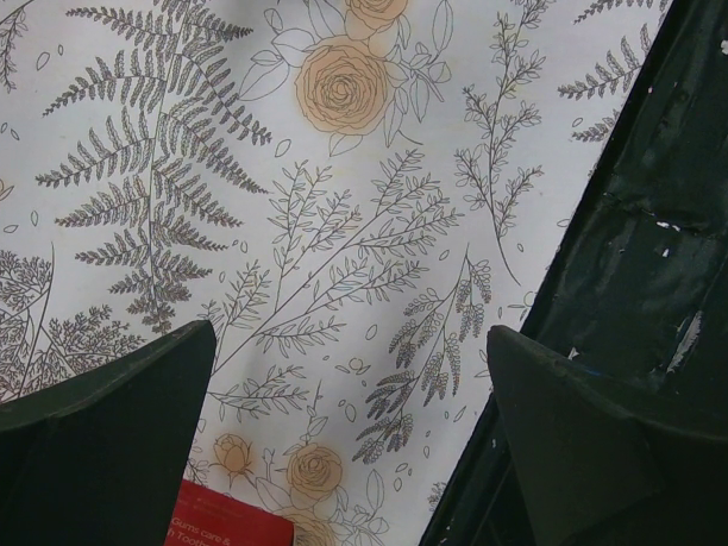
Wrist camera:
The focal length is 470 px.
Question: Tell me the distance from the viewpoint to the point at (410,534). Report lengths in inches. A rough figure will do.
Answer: 9

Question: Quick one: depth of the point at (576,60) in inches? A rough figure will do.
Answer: 8

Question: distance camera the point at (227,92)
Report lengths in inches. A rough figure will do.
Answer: 8

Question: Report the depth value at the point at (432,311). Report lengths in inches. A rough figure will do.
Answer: 8

